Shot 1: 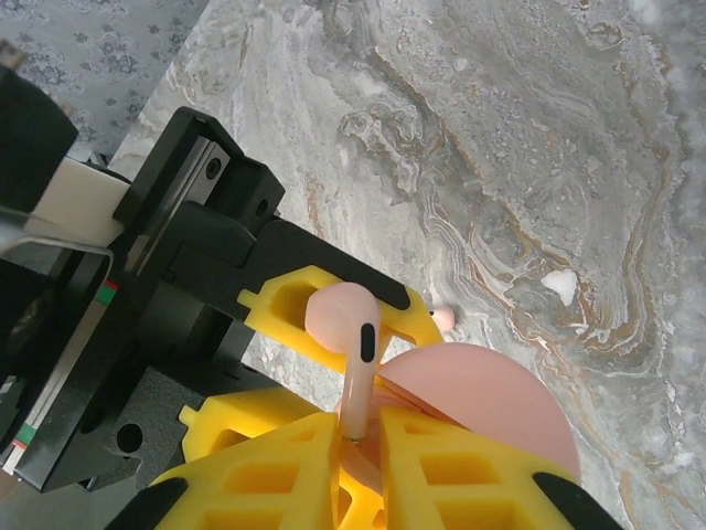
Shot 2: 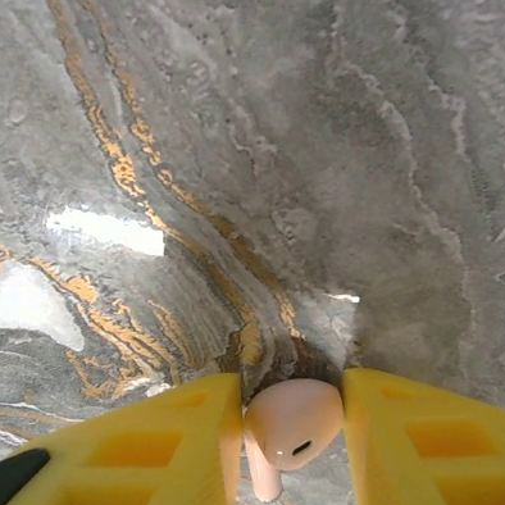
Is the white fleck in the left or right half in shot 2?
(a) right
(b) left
b
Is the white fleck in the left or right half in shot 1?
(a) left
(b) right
b
